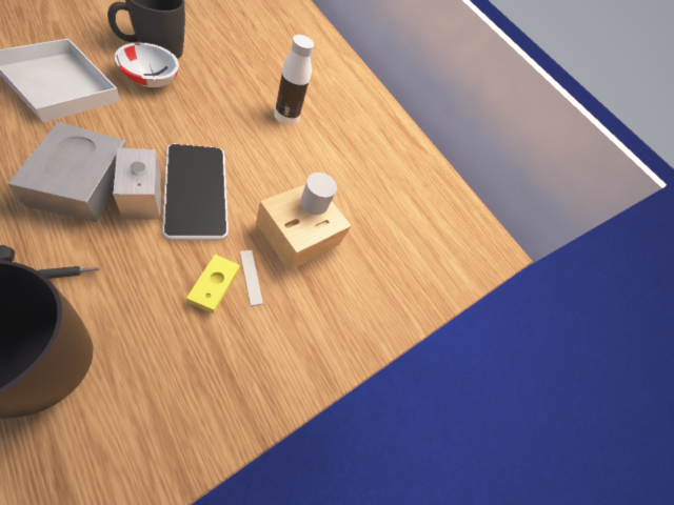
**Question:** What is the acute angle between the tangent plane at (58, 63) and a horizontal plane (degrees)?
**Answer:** 0°

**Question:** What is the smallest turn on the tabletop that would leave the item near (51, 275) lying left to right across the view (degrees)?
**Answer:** 17°

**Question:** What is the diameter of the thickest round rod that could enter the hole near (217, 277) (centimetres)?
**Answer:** 1.6 cm

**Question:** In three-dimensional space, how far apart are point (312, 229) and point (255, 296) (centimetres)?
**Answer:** 10.7 cm

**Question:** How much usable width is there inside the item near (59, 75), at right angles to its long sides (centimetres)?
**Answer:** 9.7 cm

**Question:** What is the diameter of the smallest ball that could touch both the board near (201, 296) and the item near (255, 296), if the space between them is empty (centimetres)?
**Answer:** 0.5 cm

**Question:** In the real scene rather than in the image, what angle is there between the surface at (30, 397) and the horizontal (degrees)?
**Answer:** 88°

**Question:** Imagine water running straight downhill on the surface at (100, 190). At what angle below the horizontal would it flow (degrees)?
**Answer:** 89°

